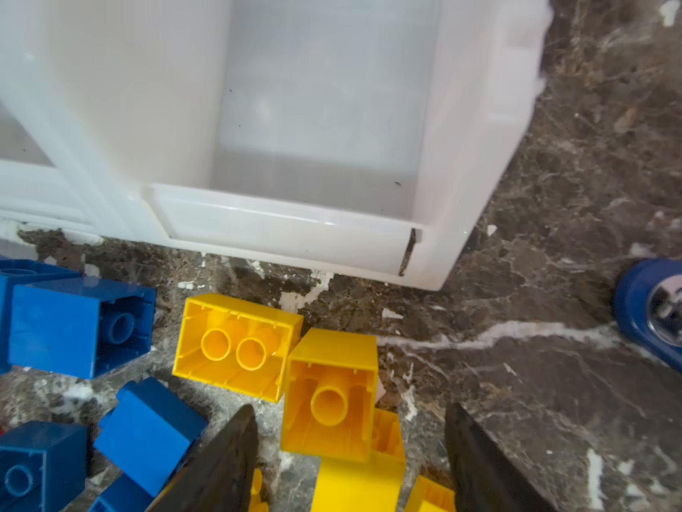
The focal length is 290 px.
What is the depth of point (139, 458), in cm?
13.4
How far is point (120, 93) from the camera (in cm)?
8.7
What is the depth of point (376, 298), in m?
0.140
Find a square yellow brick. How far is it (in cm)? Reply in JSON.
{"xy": [356, 486], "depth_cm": 11.1}
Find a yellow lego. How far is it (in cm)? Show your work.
Position in the image: (333, 359)
Edge pixels: (286, 390), (375, 398)
Size in the image = √((375 - 286)² + (398 - 390)²) = 89 px
True size ≈ 3.1 cm
Distance from the camera = focal length × true size / size in the image = 290 × 3.1 / 89 = 10.1 cm
